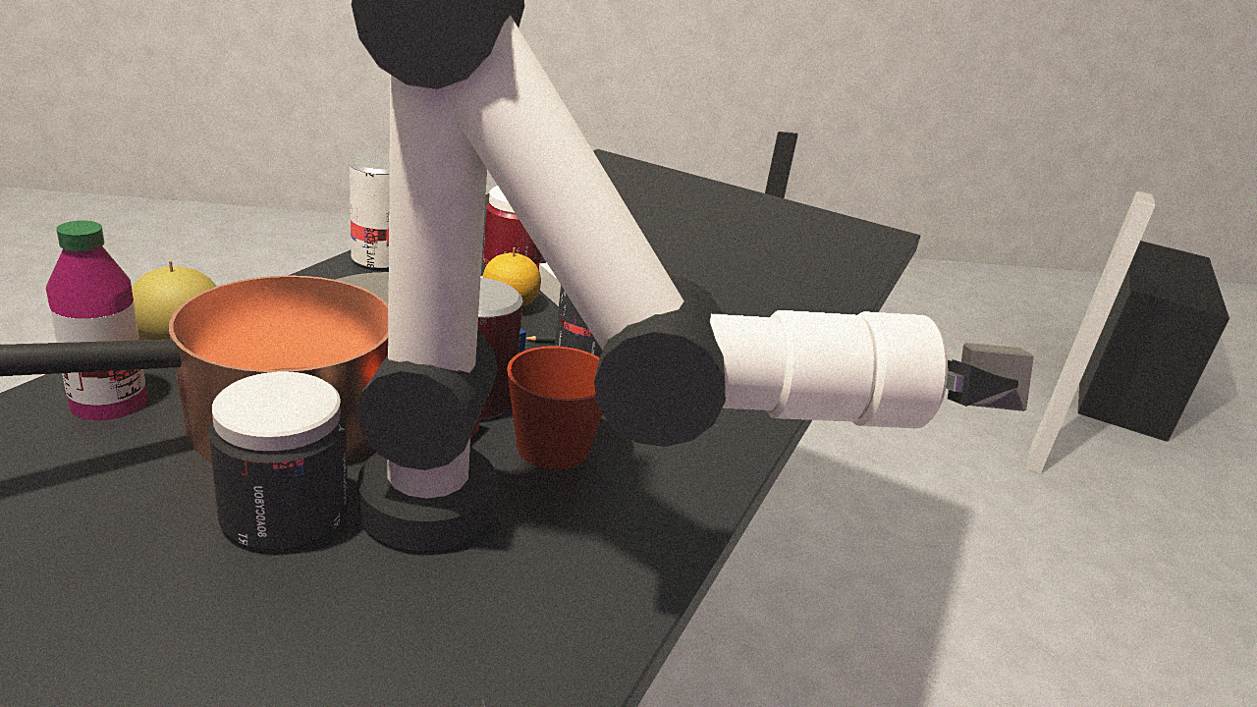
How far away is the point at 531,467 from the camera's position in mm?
749

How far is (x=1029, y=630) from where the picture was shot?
194.6 centimetres

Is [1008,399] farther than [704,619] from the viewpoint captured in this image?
No

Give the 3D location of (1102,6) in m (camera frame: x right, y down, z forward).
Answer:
(1.861, -1.363, 3.513)

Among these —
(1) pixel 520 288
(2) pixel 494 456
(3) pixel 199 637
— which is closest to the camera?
(3) pixel 199 637

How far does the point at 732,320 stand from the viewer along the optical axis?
55.1cm

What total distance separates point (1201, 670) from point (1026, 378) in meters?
1.78

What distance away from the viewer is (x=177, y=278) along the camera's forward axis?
806 mm

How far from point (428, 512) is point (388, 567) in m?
0.05

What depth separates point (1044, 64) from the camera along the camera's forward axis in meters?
3.60

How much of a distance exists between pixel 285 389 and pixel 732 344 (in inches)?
12.47

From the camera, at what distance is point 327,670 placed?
543 mm

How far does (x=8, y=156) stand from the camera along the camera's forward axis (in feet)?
10.80

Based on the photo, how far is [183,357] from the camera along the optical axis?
66.6 centimetres

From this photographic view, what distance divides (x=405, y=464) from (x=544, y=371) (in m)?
0.20

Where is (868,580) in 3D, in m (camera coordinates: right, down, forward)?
(0.543, 0.514, 2.022)

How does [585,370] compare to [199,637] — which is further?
[585,370]
